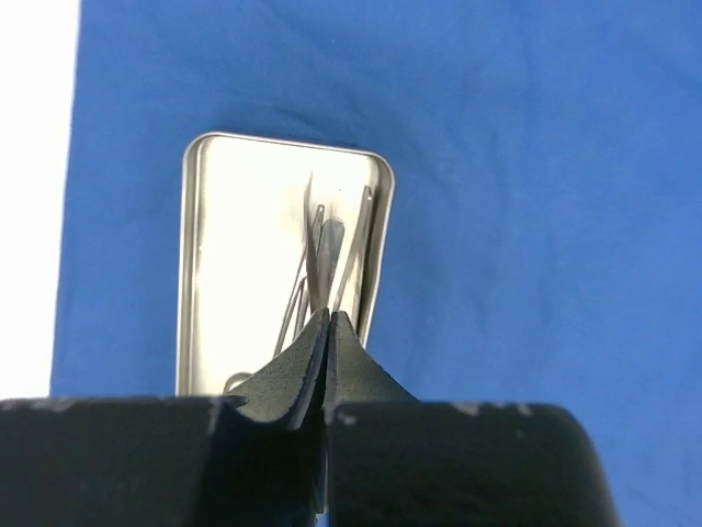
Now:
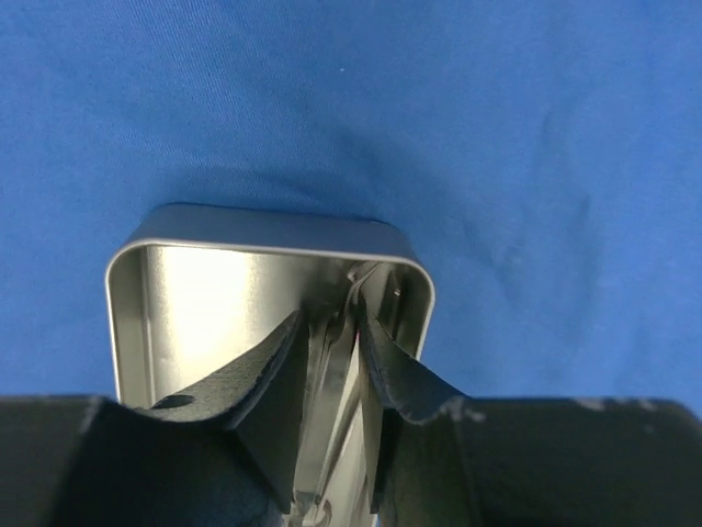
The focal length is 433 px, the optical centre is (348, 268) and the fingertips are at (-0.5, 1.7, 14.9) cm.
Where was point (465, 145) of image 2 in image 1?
[414, 91]
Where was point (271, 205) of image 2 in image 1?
[288, 132]
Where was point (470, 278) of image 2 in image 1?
[421, 190]
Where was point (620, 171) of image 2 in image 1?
[515, 114]
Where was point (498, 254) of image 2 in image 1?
[439, 171]
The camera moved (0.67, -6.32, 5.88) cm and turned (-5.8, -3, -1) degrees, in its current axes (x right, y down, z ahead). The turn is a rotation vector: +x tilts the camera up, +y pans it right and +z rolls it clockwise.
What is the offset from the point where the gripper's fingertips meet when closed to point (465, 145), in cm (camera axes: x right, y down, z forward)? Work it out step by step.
Same point in image 1: (414, 91)
Lens distortion: small
Corrected for the turn = (414, 91) rotated by (5.8, 3, 1) degrees = (445, 37)
Shift in y = 37 - 145 = -108 px
Pixels from centre = 37 - 268 = -231 px
Depth = (focal length * move down - pixels from centre * move ahead) / shift = (433 * (-6.32) - (-231) * 5.88) / (-108) = (-2736.56 - (-1358.28)) / (-108) = -1378.28 / (-108) = 12.8 cm
Right of the camera = (x - centre x) * depth / focal length = (465 - 348) * 12.8 / 433 = 3.5 cm
Down from the camera = (y - centre y) * depth / focal length = (145 - 268) * 12.8 / 433 = -3.6 cm
Offset = (right, down, depth) - fingertips = (3.5, -3.6, 12.8) - (-0.5, 1.7, 14.9) = (4.0, -5.3, -2.1) cm
Between the fingers? no
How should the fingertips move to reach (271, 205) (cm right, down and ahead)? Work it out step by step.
Same point in image 1: (288, 132)
Lens distortion: small
Corrected for the turn = (288, 132) rotated by (5.8, 3, 1) degrees = (312, 82)
Shift in y = 82 - 205 = -123 px
Pixels from centre = 82 - 268 = -186 px
Depth = (focal length * move down - pixels from centre * move ahead) / shift = (433 * (-6.32) - (-186) * 5.88) / (-123) = (-2736.56 - (-1093.68)) / (-123) = -1642.88 / (-123) = 13.4 cm
Right of the camera = (x - centre x) * depth / focal length = (271 - 348) * 13.4 / 433 = -2.4 cm
Down from the camera = (y - centre y) * depth / focal length = (205 - 268) * 13.4 / 433 = -1.9 cm
Offset = (right, down, depth) - fingertips = (-2.4, -1.9, 13.4) - (-0.5, 1.7, 14.9) = (-1.9, -3.6, -1.5) cm
Between the fingers? no
